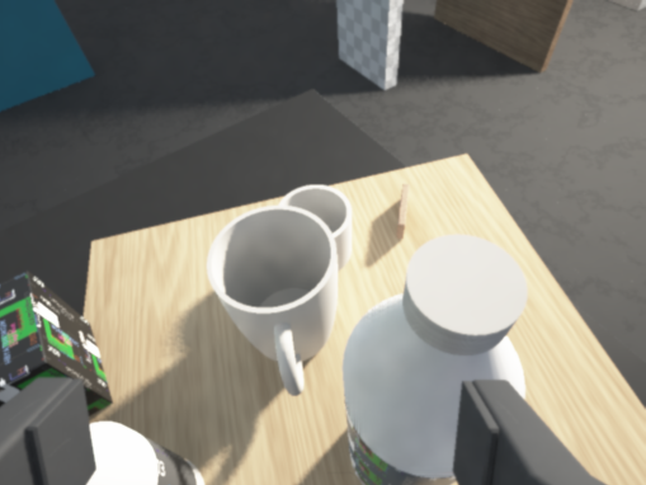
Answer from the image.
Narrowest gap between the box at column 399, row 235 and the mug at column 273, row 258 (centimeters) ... 8.7 centimeters
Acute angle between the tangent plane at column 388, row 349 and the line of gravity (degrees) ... 26 deg
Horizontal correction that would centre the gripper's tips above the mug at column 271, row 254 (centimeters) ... 13.1 centimeters
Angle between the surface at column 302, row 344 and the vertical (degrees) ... 5 deg
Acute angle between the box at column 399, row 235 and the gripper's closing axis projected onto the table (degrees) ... 79 deg
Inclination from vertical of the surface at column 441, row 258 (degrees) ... 90 deg
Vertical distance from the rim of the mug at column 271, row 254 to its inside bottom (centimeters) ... 9.4 centimeters
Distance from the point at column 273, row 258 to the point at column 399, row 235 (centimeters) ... 12.2 centimeters
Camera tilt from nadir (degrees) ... 37 deg
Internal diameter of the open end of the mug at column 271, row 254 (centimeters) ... 7.5 centimeters
